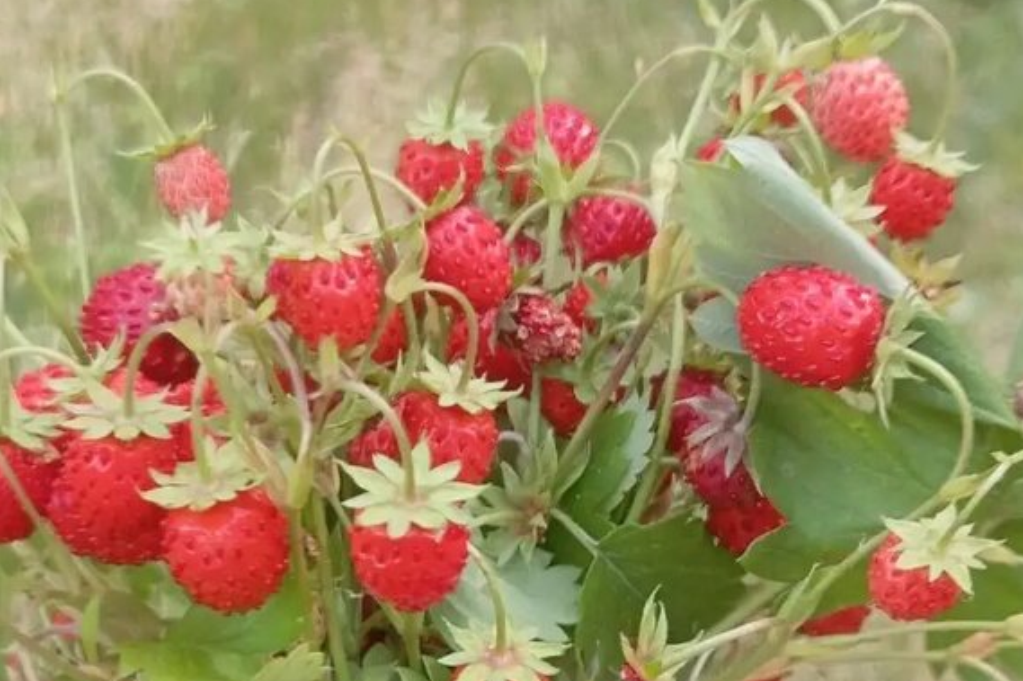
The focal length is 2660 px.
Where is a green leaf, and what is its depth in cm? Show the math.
Pixel: (770, 223)
Opposite edges: (684, 184), (905, 281)
Span in pixels = √((905 − 684)² + (281 − 184)²) = 241 px
True span ≈ 2.4 cm
Depth = focal length × true span / span in pixels = 2660 × 2.4 / 241 = 26.5 cm
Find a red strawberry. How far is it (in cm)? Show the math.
Pixel: (811, 324)
Opposite edges: (741, 306), (878, 342)
Span in pixels = √((878 − 741)² + (342 − 306)²) = 142 px
True span ≈ 1.4 cm
Depth = focal length × true span / span in pixels = 2660 × 1.4 / 142 = 26.2 cm
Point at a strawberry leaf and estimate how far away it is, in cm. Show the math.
Pixel: (849, 460)
Opposite edges: (752, 457), (951, 462)
Span in pixels = √((951 − 752)² + (462 − 457)²) = 199 px
True span ≈ 2.1 cm
Depth = focal length × true span / span in pixels = 2660 × 2.1 / 199 = 28.1 cm
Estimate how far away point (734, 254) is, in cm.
26.6
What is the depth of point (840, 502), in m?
0.27
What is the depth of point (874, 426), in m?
0.27
